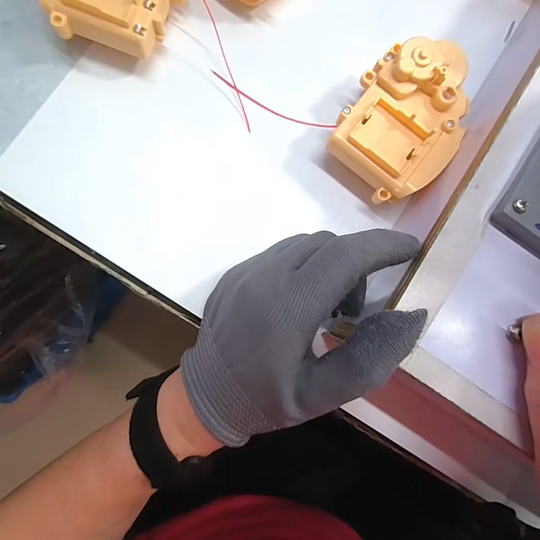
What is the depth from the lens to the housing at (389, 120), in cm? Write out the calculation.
Opposite edges: (342, 163), (463, 51)
Real size across the view ≈ 11.0 cm
Apparent size = √((463 - 342)² + (163 - 51)²) = 165 px
Focal length ≈ 320 px
Distance = focal length · real size / apparent size = 320 · 11.0 / 165 = 21.3 cm
